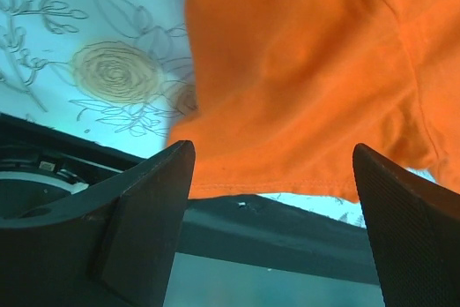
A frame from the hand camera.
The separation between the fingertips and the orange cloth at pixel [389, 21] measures 74 mm.
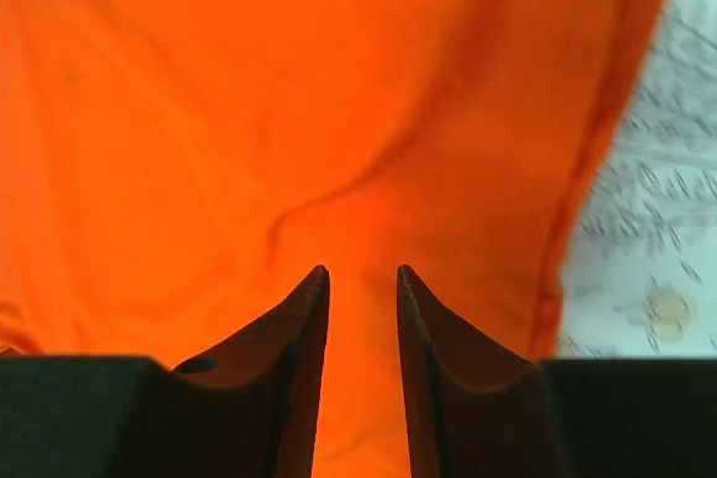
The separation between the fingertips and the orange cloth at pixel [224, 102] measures 112 mm.
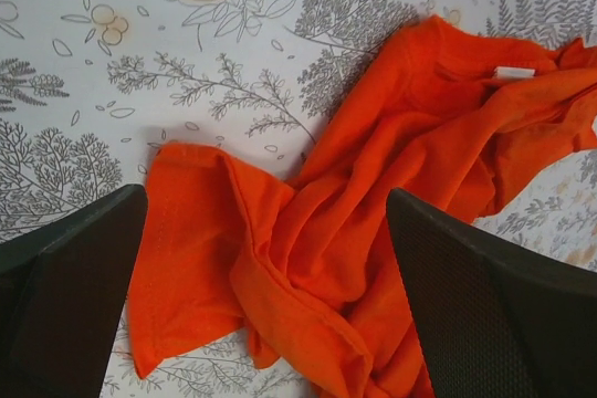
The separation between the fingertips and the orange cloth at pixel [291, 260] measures 102 mm.
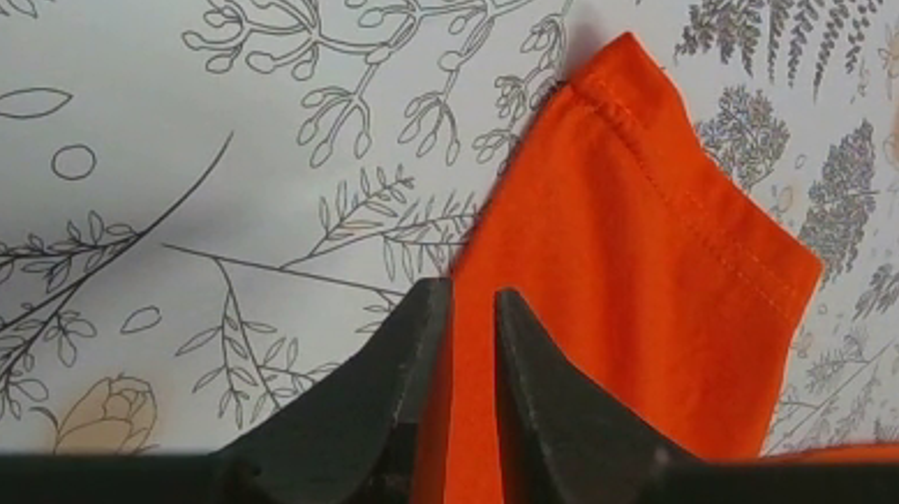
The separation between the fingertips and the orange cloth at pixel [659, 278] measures 108 mm.
